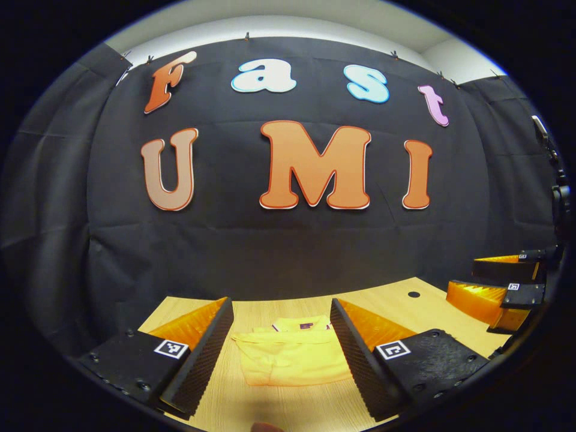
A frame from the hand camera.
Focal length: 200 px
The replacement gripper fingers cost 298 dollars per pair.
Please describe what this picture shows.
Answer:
The picture shows a fisheye view of a gripper with two orange-and-black fingers before a yellow garment on a wooden table, with large letters reading "Fast UMI" on a dark cloth backdrop.
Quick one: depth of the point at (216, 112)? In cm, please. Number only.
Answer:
57.3
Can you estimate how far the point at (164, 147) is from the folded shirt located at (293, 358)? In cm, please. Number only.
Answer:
87.0
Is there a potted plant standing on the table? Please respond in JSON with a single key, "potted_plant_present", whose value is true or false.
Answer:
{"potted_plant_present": false}
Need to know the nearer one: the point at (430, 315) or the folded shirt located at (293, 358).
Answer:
folded shirt located at (293, 358)
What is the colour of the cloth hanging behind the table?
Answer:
The cloth hanging behind the table is black.
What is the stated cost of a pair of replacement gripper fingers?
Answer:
The stated cost is 298 dollars per pair.
